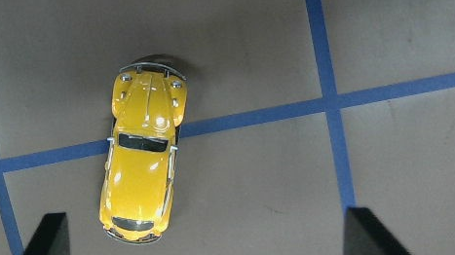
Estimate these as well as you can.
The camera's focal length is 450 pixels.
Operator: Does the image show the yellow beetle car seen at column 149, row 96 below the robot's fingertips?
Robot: no
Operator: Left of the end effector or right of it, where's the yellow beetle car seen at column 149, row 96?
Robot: left
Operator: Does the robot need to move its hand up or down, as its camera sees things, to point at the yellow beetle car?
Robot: up
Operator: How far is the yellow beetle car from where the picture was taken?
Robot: 0.283 metres
